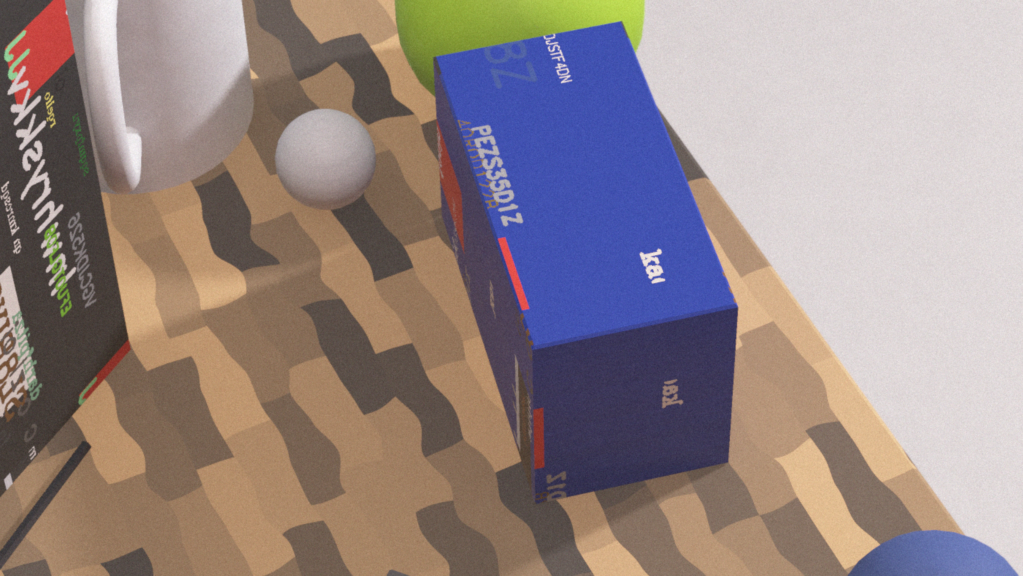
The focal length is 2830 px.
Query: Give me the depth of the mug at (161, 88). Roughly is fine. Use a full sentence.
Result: The estimated depth of the mug at (161, 88) from the camera is 35 inches.
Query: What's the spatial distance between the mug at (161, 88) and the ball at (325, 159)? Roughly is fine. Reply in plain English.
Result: Straight-line distance, the mug at (161, 88) to the ball at (325, 159): 2 inches.
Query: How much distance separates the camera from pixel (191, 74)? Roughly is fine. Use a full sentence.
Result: From the look of it, pixel (191, 74) is 36 inches from the camera.
